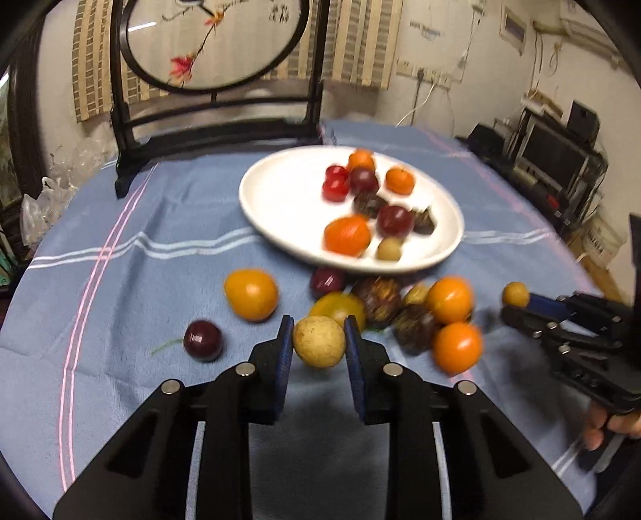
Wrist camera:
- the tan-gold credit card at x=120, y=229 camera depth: not found
- more distant of the pale round fruit at x=319, y=341 / point x=356, y=79: point x=356, y=79
- point x=448, y=323 to point x=506, y=249 dist: 22.1 cm
